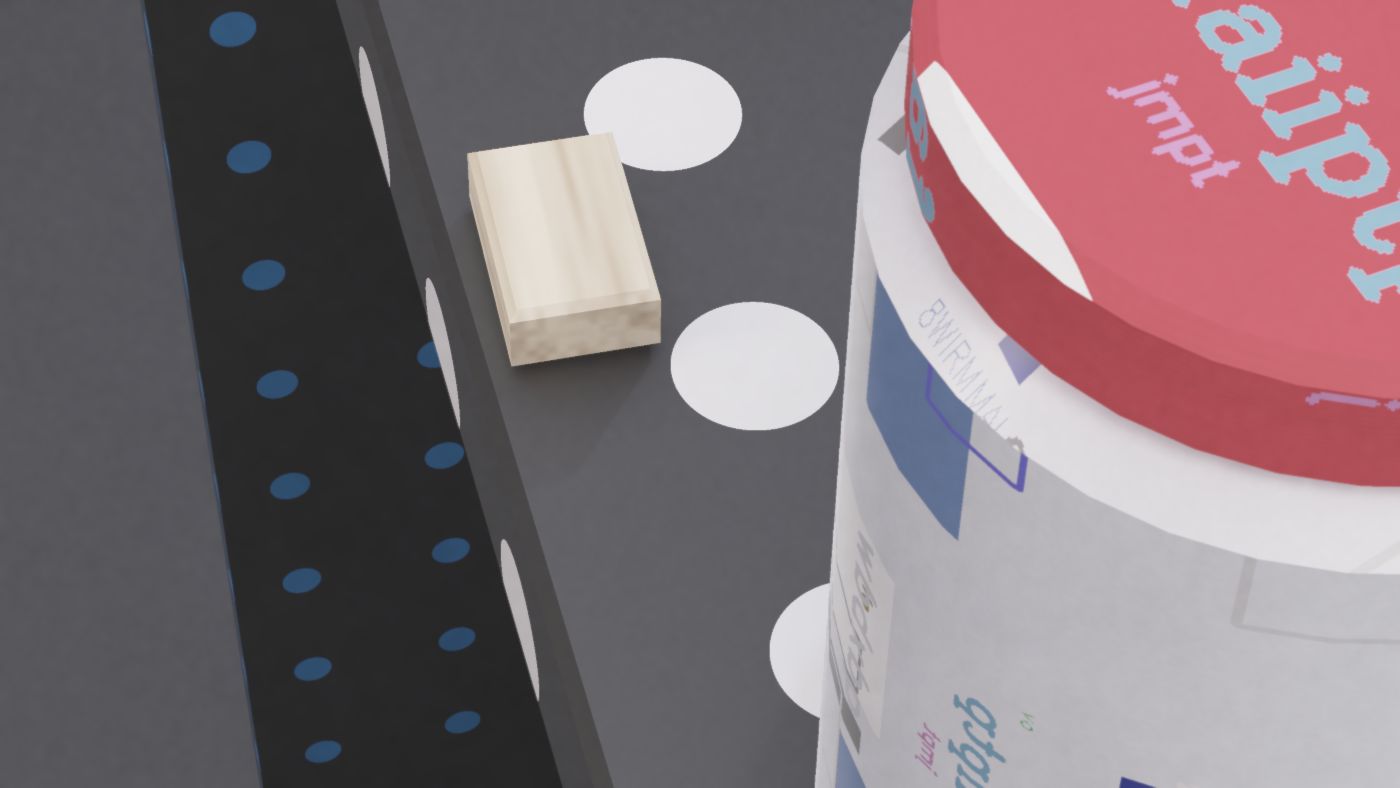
Question: I'd like the distance from the camera to the block. Tell me briefly.
Answer: Depth: 44 centimeters.

Question: Tell me how wide the block is. Answer in a sentence.
Answer: I'd say 2 centimeters.

